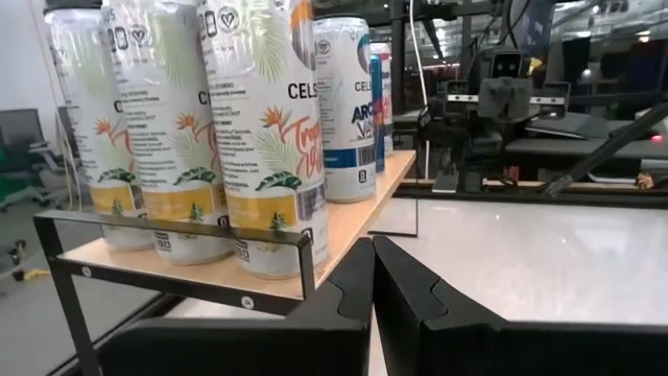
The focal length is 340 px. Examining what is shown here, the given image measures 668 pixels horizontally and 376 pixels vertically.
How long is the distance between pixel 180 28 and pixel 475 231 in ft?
1.68

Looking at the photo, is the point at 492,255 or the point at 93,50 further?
the point at 492,255

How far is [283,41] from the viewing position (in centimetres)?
15.9

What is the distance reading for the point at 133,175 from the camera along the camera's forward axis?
0.22 meters

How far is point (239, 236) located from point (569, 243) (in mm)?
508

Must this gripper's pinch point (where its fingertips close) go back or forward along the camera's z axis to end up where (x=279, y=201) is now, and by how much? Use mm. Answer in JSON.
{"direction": "forward", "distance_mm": 66}

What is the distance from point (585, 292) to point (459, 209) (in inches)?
11.17

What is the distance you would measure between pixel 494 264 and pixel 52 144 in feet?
14.12

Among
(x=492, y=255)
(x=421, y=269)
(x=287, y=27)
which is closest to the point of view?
(x=421, y=269)

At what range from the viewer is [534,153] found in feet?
2.90

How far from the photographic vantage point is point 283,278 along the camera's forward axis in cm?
18.5

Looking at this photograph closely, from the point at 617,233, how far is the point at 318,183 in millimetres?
552

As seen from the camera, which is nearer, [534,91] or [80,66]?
[80,66]

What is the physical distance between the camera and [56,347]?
1.52 meters

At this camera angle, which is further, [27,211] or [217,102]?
[27,211]

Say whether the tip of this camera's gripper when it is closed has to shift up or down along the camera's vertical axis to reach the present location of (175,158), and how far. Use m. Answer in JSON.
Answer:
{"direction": "up", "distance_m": 0.038}

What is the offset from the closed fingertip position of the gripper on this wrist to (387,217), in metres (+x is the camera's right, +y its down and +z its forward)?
(0.085, 0.030, 0.527)

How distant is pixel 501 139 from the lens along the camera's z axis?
67.8 centimetres

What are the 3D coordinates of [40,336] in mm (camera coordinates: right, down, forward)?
(-1408, 690, 1587)

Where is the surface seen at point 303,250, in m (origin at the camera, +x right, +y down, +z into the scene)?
(-0.016, 0.029, 0.165)

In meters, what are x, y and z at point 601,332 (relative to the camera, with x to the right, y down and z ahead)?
(0.027, 0.015, 0.034)

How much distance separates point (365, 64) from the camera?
247 millimetres

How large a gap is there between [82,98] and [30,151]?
4.23 meters

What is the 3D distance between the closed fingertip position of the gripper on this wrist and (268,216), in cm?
8.2

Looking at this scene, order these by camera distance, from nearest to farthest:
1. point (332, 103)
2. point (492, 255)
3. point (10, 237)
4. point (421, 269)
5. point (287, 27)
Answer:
point (421, 269) < point (287, 27) < point (332, 103) < point (492, 255) < point (10, 237)

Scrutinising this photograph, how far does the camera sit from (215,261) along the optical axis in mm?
217

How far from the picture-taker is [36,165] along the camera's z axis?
3.33 meters
